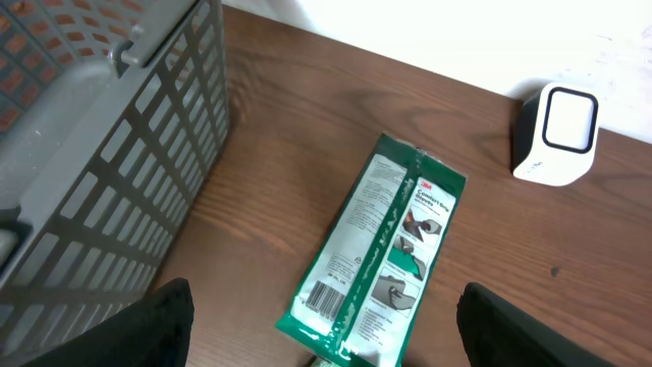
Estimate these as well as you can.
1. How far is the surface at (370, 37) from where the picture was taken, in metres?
0.512 metres
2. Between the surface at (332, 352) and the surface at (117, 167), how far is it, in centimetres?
27.2 centimetres
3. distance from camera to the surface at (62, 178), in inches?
5.7 inches
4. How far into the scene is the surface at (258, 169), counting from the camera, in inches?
17.7 inches
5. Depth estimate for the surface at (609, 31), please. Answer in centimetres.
40.1 centimetres
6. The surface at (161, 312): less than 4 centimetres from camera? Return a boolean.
False
